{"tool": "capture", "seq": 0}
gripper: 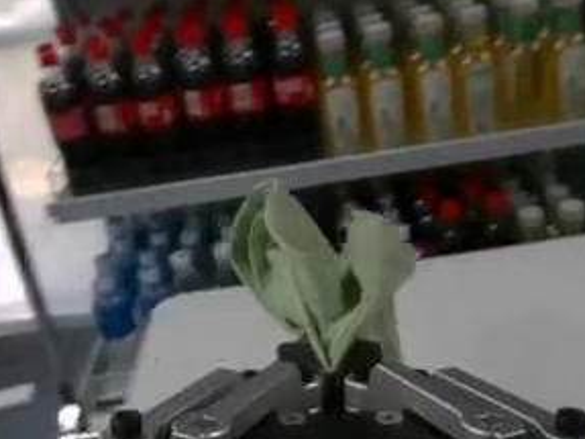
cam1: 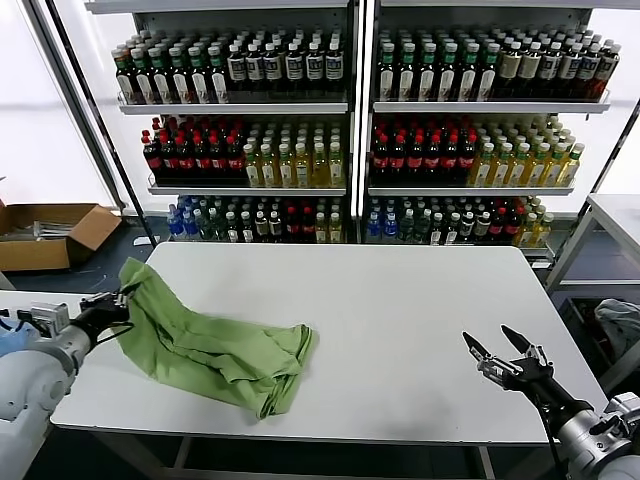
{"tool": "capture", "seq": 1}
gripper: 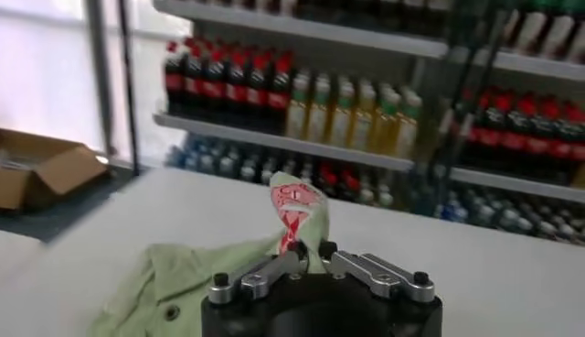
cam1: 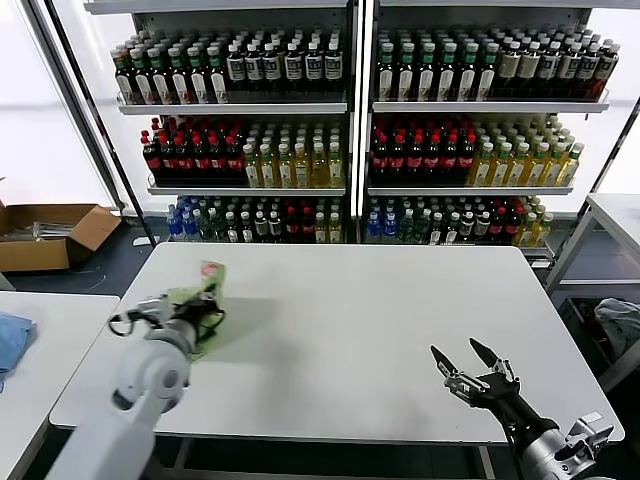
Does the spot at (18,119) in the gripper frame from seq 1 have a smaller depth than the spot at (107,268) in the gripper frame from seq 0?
No.
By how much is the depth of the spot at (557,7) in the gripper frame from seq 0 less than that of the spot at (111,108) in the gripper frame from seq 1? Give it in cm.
74.5 centimeters.
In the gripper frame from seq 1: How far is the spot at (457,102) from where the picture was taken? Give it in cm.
79.9 centimeters.
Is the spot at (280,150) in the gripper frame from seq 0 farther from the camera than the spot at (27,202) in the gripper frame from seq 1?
No.
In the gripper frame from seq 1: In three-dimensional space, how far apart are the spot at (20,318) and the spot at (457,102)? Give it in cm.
91.8 centimeters.
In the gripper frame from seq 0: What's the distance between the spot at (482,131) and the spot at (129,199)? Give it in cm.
54.6 centimeters.
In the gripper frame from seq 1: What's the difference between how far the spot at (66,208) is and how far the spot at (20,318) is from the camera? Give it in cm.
132.6 centimeters.
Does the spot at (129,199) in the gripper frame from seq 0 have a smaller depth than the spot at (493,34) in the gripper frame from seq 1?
No.
